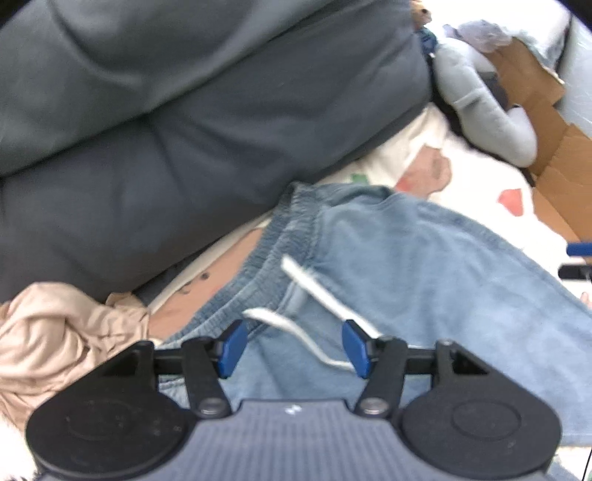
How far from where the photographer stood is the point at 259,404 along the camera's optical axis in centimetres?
6.0

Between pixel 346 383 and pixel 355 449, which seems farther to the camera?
pixel 346 383

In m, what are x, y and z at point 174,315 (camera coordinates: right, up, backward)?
(-0.139, -0.072, -0.299)

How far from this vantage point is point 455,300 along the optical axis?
0.282 m

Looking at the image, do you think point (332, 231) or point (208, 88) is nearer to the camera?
point (208, 88)

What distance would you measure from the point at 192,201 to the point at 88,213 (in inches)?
4.41

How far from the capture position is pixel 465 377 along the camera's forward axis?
0.204 ft

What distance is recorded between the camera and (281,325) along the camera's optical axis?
0.272 meters

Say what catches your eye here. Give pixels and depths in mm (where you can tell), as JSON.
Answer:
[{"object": "elastic waistband", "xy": [292, 229], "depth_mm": 324}, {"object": "grey padded roll", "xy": [481, 104], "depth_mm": 304}, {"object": "big dark grey cushion", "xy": [185, 130], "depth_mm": 230}, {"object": "crumpled beige garment", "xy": [56, 333]}, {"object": "white drawstring", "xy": [322, 292], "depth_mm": 286}, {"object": "cardboard box", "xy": [548, 122]}]

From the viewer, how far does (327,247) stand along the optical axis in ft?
1.052

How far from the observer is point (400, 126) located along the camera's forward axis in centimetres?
36.7

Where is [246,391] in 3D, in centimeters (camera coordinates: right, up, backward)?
(-4.5, -13.5, -24.4)

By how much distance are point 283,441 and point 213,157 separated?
0.267 meters

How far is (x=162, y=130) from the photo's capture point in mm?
219

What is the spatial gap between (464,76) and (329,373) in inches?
18.60

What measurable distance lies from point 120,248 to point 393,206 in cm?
33.0

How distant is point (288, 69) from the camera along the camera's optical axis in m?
0.237

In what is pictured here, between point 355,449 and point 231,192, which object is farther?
point 231,192
